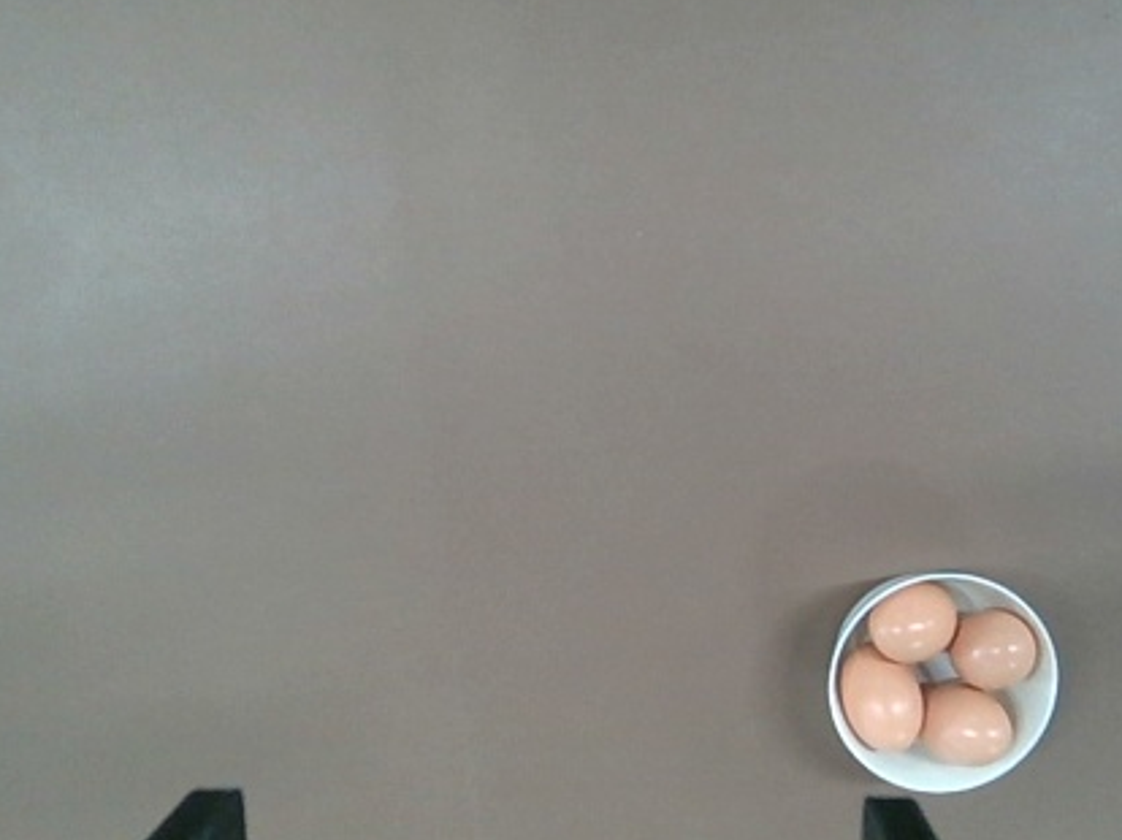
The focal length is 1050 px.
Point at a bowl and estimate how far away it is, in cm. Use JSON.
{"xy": [911, 770], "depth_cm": 54.5}
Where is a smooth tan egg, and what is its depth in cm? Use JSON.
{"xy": [876, 689], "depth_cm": 54.3}
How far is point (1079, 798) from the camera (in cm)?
59.4
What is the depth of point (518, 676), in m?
0.590
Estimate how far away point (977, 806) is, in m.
0.595
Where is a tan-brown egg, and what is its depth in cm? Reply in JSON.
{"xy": [966, 730], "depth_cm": 52.3}
